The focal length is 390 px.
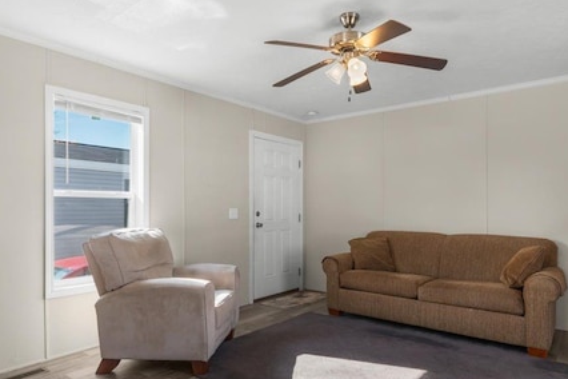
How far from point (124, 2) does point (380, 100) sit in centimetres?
300

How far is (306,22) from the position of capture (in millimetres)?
2691

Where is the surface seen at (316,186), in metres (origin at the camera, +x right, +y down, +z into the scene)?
(0.48, -0.04, 5.63)

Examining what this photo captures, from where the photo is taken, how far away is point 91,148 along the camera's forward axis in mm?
3567

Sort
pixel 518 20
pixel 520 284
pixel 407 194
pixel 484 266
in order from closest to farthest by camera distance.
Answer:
pixel 518 20, pixel 520 284, pixel 484 266, pixel 407 194

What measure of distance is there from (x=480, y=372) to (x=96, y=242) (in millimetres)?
2946

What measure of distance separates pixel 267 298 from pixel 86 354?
2298 millimetres

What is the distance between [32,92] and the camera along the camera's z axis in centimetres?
317

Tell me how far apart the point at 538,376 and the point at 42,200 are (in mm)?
3884

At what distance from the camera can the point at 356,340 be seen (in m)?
3.43

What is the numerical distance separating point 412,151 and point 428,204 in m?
0.67

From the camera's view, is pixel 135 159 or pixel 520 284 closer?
pixel 520 284

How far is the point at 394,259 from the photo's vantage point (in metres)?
4.44

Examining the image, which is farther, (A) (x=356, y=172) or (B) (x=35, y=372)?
(A) (x=356, y=172)

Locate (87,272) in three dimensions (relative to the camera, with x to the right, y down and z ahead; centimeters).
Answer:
(-169, 73, 351)

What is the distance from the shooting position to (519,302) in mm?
3112

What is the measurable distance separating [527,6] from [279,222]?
3.68 m

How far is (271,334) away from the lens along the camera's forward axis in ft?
12.0

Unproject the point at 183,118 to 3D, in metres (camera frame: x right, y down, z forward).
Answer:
(-1.03, -0.73, 4.20)

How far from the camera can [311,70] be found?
2723 mm

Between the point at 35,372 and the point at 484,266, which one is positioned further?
the point at 484,266

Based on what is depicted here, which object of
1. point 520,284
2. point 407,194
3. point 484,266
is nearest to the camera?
point 520,284

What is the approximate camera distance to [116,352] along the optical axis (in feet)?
9.17
